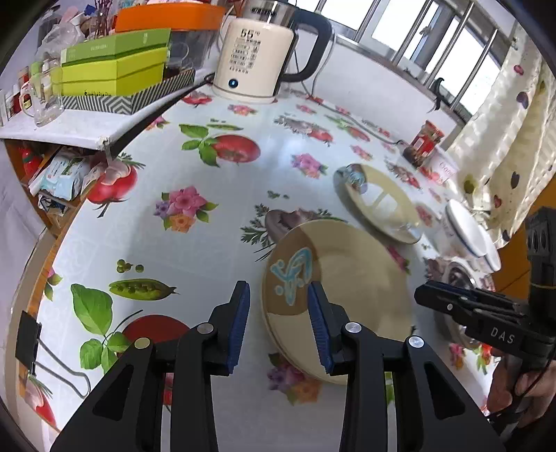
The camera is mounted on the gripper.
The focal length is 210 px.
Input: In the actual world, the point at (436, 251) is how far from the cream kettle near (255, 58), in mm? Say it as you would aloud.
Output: Four hundred sixty-nine millimetres
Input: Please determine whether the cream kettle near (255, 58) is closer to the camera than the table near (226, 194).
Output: No
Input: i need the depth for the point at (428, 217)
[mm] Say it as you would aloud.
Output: Three hundred forty-two millimetres
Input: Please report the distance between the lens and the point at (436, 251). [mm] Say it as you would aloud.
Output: Two hundred eighty-six millimetres
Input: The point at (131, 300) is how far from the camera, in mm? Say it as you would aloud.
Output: One hundred twenty-eight millimetres
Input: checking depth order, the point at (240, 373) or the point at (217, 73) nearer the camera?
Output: The point at (240, 373)
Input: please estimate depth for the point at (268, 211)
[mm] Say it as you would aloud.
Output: Two hundred eighteen millimetres
